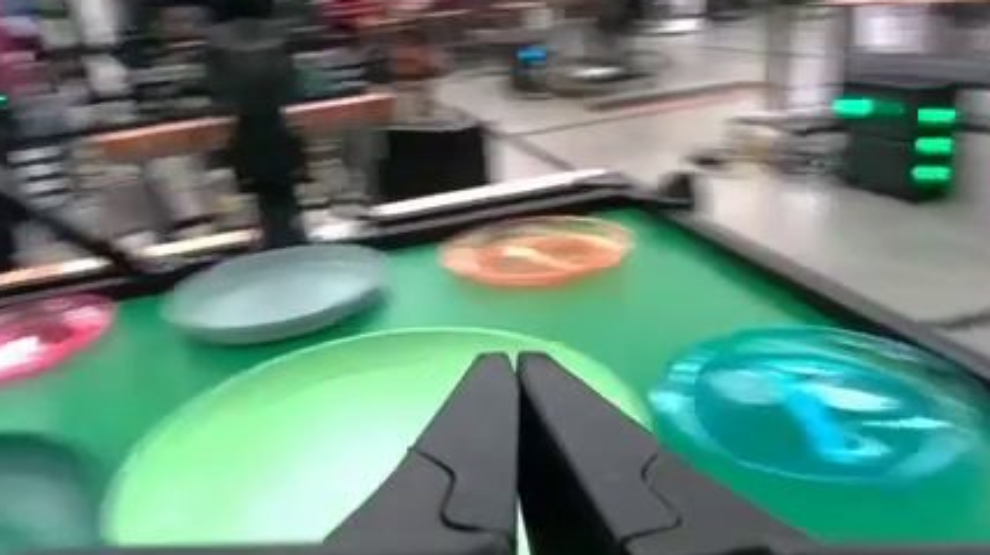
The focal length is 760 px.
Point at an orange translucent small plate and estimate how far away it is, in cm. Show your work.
Position in the image: (531, 251)
Opposite edges: (442, 258), (630, 245)
Span in the image = √((630 - 442)² + (258 - 245)²) = 188 px
Physical span ≈ 17.7 cm
Depth = focal length × physical span / span in the image = 760 × 17.7 / 188 = 71.6 cm
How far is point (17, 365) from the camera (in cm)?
59.9
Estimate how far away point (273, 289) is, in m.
0.696
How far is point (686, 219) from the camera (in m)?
0.730
